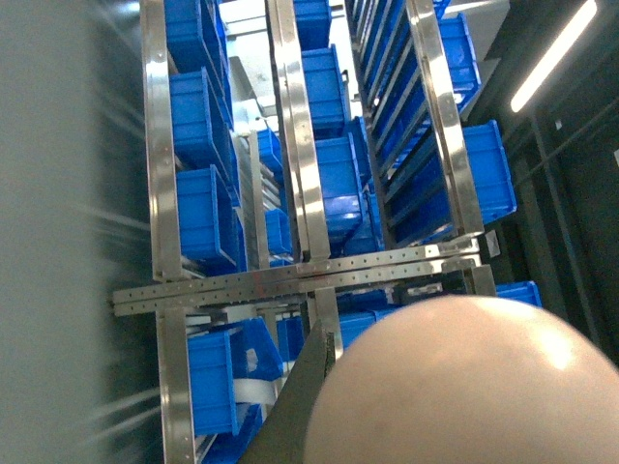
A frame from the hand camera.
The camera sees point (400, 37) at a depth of 1.8m.
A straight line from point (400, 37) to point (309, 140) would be 0.8m long.
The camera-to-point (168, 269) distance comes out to 1.5m.
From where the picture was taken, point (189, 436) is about 1.3m away.
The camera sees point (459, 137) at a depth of 1.4m.
